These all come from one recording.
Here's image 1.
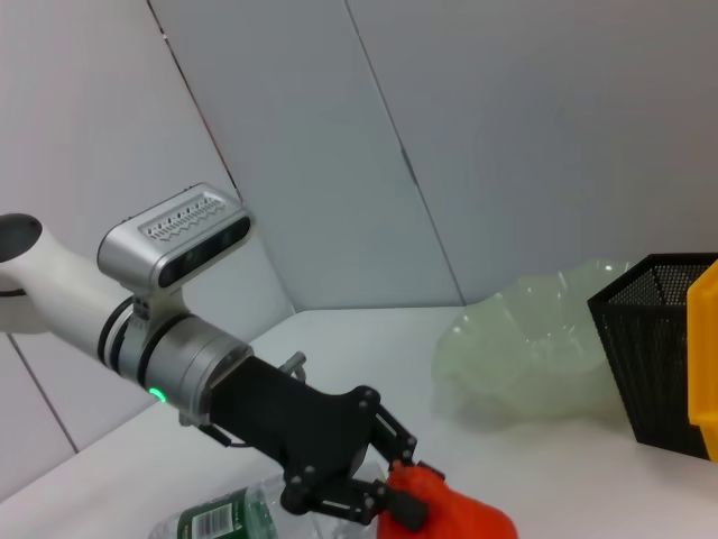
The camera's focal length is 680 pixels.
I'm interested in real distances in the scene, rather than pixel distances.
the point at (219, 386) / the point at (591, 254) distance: 43.9 cm.
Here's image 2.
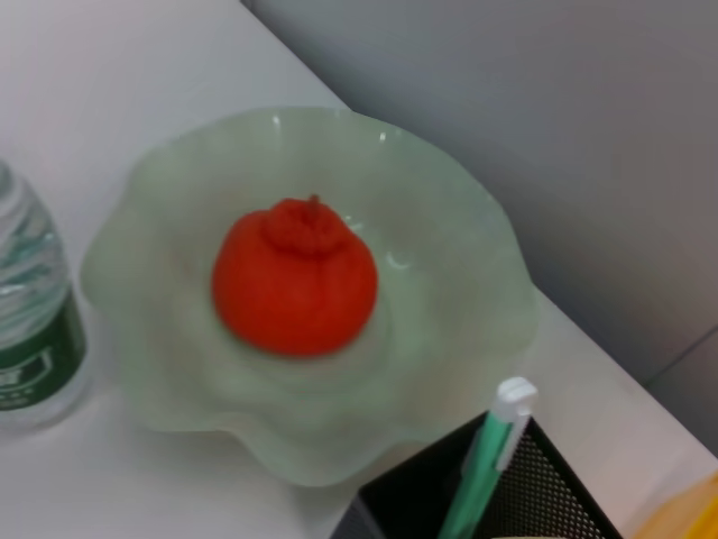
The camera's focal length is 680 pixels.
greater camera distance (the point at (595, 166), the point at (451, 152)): The point at (451, 152).
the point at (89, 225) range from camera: 38.5 cm.
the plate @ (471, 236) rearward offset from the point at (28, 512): 8.4 cm.
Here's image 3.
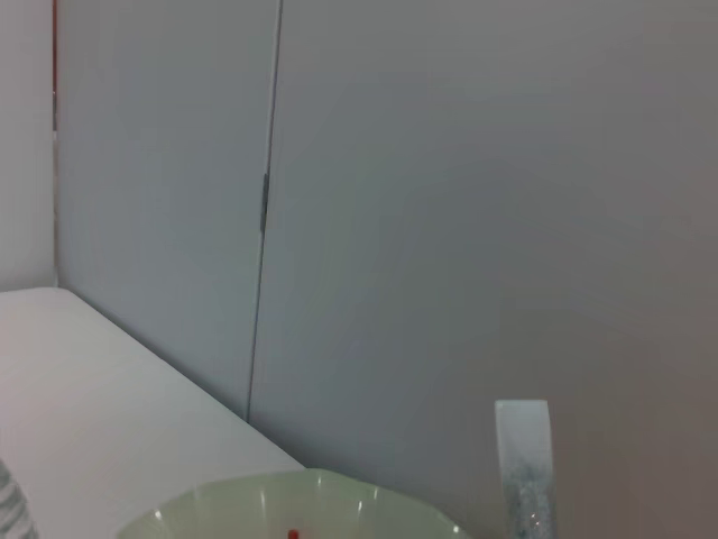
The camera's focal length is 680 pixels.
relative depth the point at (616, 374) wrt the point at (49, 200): -44.9 cm.
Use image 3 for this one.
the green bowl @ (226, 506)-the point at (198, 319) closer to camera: The green bowl @ (226, 506).
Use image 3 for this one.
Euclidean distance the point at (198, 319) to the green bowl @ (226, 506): 27.0 cm.
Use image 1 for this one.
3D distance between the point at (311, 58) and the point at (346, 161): 13.5 cm.
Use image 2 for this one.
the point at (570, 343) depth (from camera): 40.6 cm.
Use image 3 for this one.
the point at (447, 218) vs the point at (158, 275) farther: The point at (158, 275).
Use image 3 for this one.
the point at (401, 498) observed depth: 41.3 cm.
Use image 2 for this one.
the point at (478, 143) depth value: 43.5 cm.
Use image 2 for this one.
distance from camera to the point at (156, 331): 32.7 cm.
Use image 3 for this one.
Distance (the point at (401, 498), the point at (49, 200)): 60.5 cm.
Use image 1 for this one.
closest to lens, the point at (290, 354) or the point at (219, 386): The point at (219, 386).
